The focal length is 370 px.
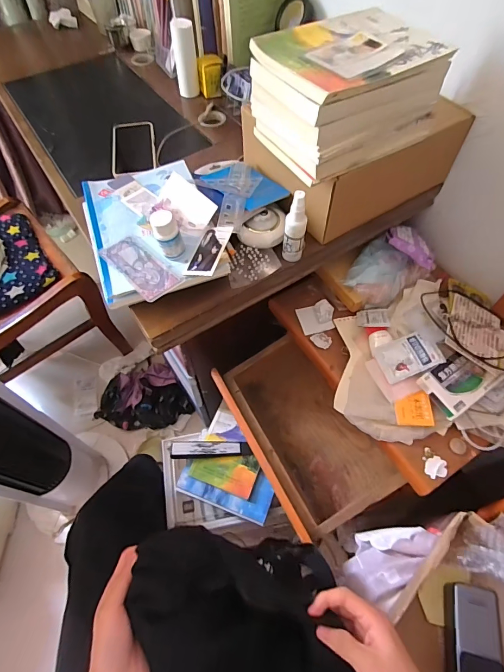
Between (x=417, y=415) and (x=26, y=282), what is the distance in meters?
1.021

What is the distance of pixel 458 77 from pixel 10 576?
60.87 inches

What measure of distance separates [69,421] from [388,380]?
1092 mm

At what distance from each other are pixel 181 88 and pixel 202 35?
112 millimetres

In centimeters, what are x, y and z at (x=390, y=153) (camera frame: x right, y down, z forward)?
(19.8, -26.2, 53.0)

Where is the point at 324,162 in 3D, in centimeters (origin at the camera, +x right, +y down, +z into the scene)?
(9.0, -21.7, 46.0)

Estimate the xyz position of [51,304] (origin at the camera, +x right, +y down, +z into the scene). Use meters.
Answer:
(-0.546, -0.087, 1.007)

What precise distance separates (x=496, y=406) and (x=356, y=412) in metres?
0.224

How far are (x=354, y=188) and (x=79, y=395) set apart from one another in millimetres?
1135

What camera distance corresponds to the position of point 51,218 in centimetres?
170.8

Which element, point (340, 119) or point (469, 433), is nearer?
point (340, 119)

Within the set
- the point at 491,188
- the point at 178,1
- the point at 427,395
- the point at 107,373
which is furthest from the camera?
the point at 107,373

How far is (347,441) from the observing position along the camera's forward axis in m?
0.760

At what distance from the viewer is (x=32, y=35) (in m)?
1.205

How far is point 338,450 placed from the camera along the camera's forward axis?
0.759 m

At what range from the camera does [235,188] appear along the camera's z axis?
1.944 ft

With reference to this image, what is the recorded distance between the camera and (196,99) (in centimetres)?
88.5

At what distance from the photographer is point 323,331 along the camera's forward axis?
691 millimetres

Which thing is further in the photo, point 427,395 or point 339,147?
point 427,395

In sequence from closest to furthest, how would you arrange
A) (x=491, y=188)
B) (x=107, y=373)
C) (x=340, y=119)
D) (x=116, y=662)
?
(x=116, y=662), (x=340, y=119), (x=491, y=188), (x=107, y=373)

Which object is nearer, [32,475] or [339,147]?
[339,147]

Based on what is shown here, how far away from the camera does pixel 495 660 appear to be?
1.483ft

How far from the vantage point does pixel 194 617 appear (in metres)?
0.379
